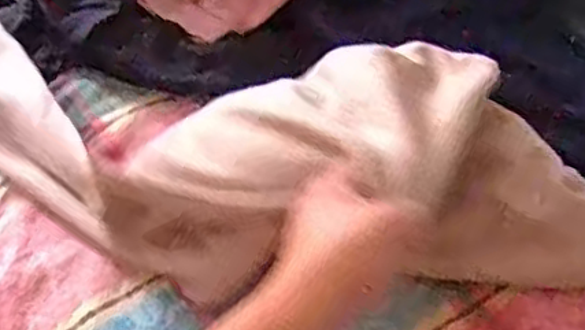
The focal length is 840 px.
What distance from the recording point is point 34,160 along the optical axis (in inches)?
26.03

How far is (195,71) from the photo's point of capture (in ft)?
2.49

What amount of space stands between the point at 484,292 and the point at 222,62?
0.31 meters

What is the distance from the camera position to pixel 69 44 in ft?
2.47

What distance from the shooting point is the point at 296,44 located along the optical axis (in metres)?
0.78

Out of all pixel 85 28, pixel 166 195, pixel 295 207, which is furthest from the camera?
pixel 85 28

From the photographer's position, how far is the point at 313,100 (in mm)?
606

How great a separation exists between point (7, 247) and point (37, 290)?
56mm

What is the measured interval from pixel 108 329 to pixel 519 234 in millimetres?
306

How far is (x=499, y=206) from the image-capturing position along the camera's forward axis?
2.003 feet

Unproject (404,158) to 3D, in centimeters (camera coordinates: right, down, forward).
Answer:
(7.1, -0.4, 53.1)

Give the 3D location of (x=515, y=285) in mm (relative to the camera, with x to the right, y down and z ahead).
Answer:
(165, 89, 620)

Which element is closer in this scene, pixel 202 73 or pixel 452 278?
pixel 452 278

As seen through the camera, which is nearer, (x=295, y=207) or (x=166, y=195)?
(x=295, y=207)

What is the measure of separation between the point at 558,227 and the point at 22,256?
0.40 m

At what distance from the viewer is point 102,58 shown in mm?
754

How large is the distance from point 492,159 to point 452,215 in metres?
0.05

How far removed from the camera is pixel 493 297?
615 mm

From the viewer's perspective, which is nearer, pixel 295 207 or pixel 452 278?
pixel 295 207

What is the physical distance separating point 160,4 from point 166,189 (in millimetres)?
245

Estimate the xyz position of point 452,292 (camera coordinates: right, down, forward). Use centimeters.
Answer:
(11.8, 9.4, 61.5)

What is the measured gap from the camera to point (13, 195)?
2.243ft

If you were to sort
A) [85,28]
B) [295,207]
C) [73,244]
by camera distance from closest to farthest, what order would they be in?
[295,207] < [73,244] < [85,28]
